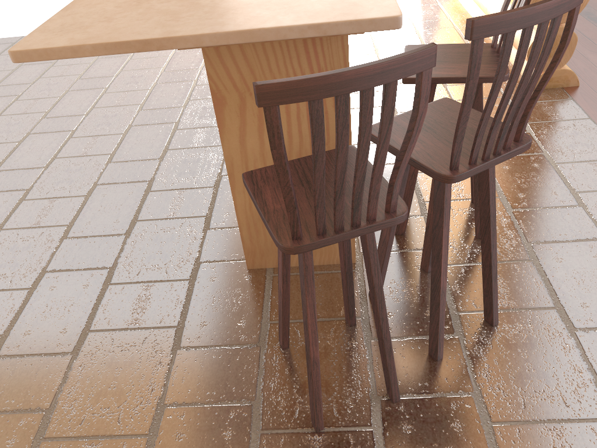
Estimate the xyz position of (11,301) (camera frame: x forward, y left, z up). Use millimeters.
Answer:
(2542, 1412, -380)

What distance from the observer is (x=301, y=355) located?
2.12 metres

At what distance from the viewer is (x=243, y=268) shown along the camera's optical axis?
2.57 metres

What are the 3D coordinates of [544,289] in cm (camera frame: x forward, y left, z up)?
(228, -109, -29)

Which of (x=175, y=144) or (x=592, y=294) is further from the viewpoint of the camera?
(x=175, y=144)

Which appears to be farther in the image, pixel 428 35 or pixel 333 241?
pixel 428 35

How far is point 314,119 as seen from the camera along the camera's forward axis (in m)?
1.09

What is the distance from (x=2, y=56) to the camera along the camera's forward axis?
224 inches

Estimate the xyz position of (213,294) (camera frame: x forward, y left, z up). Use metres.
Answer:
(2.45, 0.40, -0.33)

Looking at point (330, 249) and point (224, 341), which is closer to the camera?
point (224, 341)

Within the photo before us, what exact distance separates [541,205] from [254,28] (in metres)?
1.94

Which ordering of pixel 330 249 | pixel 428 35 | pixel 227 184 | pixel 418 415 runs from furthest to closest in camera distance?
pixel 428 35 → pixel 227 184 → pixel 330 249 → pixel 418 415

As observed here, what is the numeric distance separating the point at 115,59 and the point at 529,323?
4.69 m

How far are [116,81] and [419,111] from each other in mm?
4211

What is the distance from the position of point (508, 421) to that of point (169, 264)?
1.70 metres

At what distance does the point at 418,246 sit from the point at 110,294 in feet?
5.03

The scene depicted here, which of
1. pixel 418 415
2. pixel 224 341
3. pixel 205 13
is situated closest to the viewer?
pixel 205 13

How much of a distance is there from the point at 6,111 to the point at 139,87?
44.6 inches

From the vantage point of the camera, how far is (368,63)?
1.05 m

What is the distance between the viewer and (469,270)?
241cm

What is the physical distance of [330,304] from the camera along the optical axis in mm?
2329

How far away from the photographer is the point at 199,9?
5.71 feet

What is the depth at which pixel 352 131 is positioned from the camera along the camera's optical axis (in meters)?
3.59
